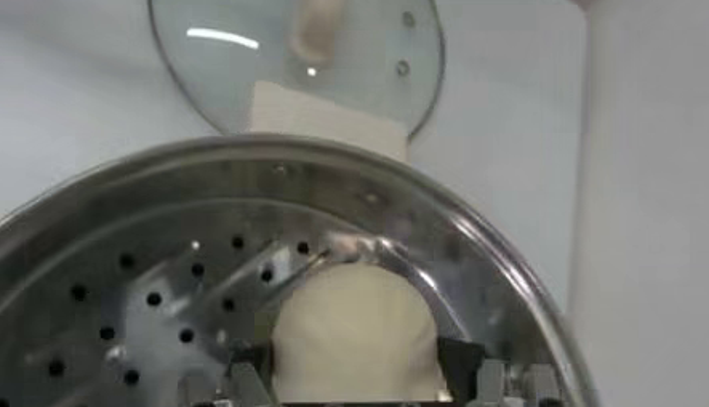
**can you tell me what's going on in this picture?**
a gripper is at a pale, rounded, dough-like item over a shiny metal steamer with holes in it, with a glass lid lying on the white surface behind.

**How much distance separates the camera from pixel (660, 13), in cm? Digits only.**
57.0

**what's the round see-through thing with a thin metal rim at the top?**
it looks like a glass pot lid.

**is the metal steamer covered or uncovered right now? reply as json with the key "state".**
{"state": "uncovered"}

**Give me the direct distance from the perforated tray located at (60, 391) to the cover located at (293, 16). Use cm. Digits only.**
38.0

